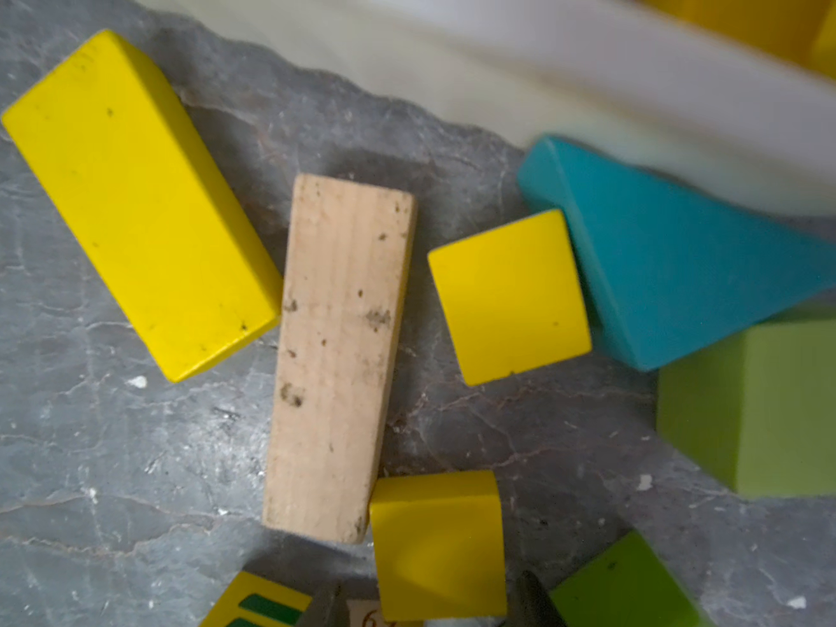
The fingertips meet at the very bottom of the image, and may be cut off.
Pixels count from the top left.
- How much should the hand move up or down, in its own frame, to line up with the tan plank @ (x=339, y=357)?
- 4.8 cm up.
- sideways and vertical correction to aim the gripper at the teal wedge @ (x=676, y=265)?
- 4.1 cm to the right, 7.1 cm up.
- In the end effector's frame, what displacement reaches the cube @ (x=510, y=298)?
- 1.5 cm to the right, 6.4 cm up, 1.3 cm forward.
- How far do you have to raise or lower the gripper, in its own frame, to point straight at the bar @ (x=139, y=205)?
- 7.6 cm up.
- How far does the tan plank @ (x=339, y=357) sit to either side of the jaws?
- 1.9 cm to the left.
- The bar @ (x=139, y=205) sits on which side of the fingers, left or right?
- Left.
